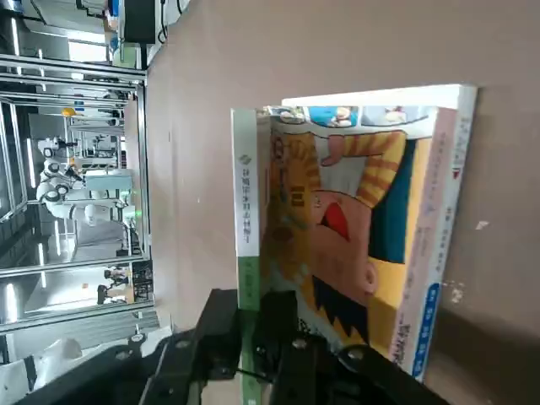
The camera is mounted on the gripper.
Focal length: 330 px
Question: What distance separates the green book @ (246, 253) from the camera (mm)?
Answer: 125 millimeters

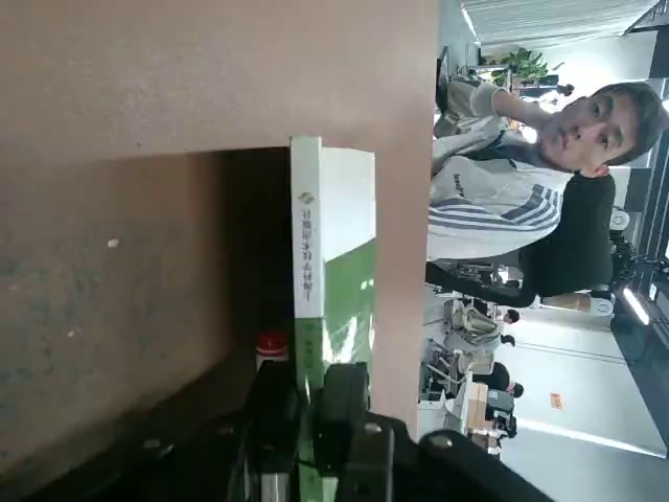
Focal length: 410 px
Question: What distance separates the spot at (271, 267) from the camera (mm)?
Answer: 201 millimeters

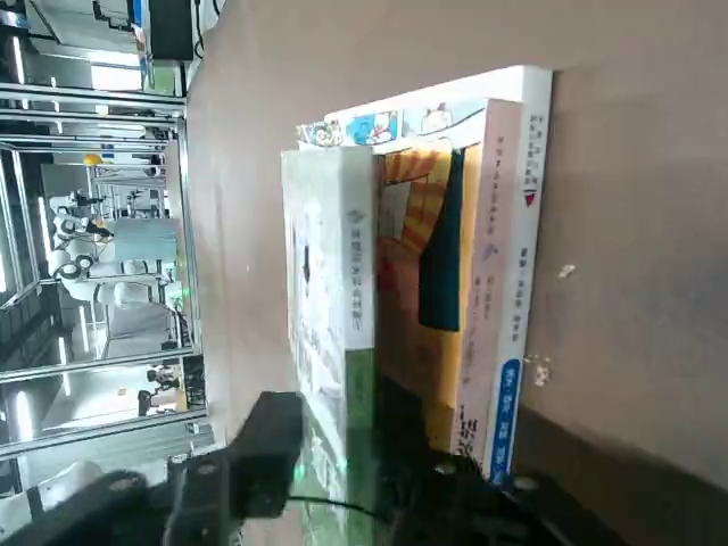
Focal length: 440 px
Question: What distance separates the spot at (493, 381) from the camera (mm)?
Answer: 158 millimeters

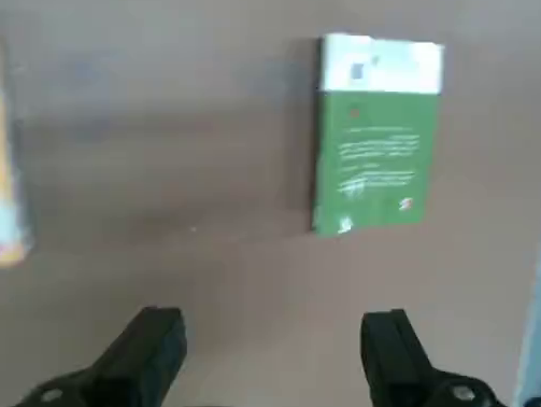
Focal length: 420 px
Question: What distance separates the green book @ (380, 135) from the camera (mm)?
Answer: 518 millimeters

